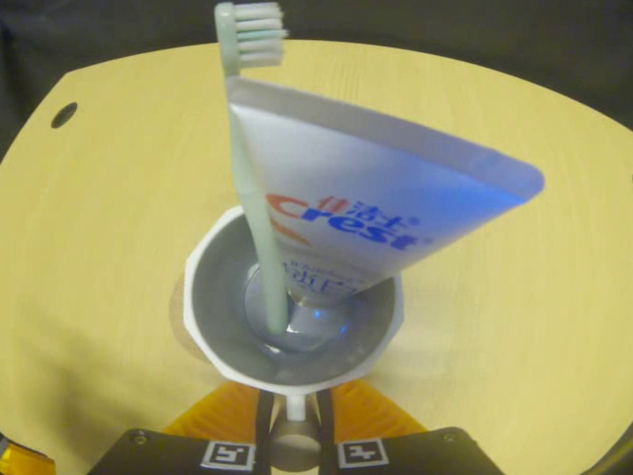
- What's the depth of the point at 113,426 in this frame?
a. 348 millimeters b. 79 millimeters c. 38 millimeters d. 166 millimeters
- d. 166 millimeters
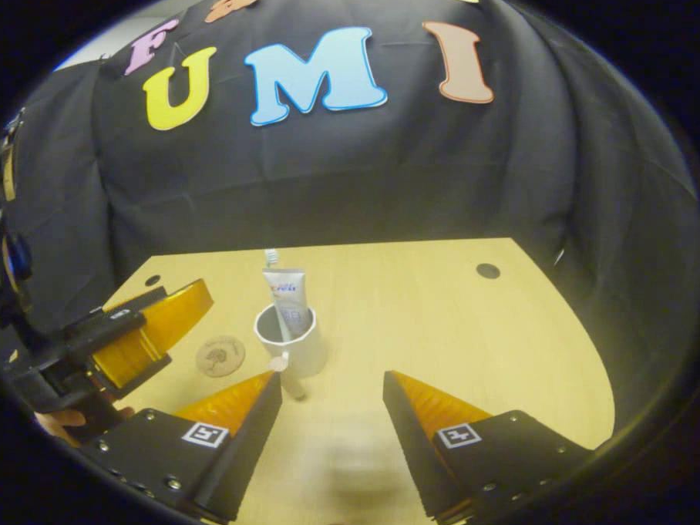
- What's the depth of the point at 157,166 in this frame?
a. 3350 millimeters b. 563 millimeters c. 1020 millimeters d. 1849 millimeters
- b. 563 millimeters
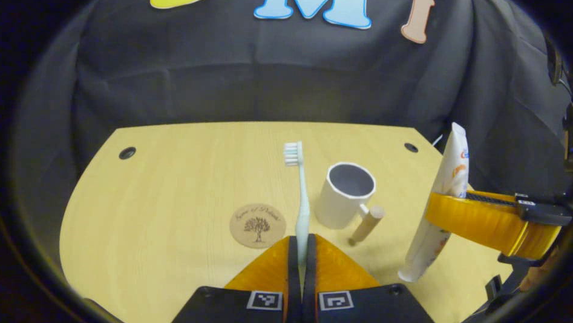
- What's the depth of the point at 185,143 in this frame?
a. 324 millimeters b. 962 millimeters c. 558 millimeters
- c. 558 millimeters
